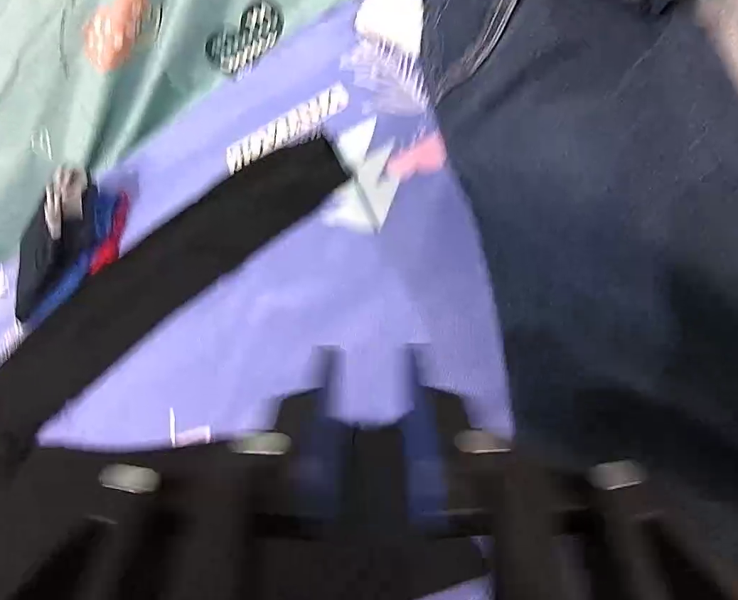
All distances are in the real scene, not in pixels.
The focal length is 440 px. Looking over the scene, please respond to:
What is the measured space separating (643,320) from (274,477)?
12.7cm

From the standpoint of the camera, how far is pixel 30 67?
0.505 meters

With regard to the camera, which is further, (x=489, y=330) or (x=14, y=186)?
(x=14, y=186)

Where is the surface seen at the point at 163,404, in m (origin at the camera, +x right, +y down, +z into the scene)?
(-0.184, 0.099, 0.356)

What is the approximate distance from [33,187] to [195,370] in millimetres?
646

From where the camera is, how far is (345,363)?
0.296m

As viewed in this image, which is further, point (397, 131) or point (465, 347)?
point (397, 131)

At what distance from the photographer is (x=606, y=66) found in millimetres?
149

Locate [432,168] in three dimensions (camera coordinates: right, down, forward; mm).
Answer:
(58, -119, 379)

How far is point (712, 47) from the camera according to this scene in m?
0.107

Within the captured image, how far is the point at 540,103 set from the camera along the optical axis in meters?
0.179

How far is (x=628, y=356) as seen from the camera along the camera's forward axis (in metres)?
0.134

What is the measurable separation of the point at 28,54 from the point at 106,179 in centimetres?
28.7

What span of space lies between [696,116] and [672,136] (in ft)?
0.040

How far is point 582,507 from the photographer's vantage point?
0.065 meters

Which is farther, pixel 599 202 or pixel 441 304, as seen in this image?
pixel 441 304

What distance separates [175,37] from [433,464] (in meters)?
0.752

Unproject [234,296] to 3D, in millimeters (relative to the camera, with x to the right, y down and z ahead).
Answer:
(-127, -2, 398)

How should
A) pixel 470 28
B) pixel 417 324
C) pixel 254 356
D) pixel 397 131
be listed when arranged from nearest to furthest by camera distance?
pixel 470 28
pixel 417 324
pixel 254 356
pixel 397 131

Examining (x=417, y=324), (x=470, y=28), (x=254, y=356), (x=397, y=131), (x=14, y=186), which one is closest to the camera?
(x=470, y=28)

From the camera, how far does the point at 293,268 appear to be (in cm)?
38.4

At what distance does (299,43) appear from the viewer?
1.887 ft

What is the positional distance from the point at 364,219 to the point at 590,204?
0.248 metres
